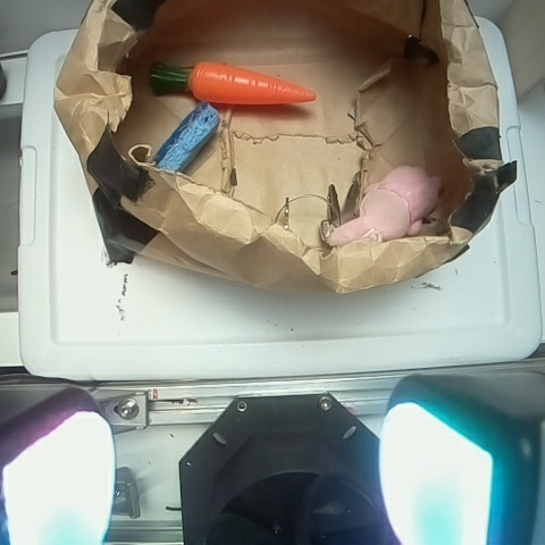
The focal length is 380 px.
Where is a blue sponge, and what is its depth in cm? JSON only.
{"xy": [189, 137], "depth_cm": 27.6}
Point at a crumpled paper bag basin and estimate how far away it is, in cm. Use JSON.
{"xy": [229, 239], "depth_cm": 18.0}
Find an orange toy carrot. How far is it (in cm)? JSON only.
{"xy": [248, 84], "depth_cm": 27.6}
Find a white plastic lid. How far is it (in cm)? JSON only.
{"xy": [287, 328], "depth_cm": 27.9}
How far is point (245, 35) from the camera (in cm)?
29.3
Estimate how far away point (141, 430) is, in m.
0.287
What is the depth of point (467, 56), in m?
0.193
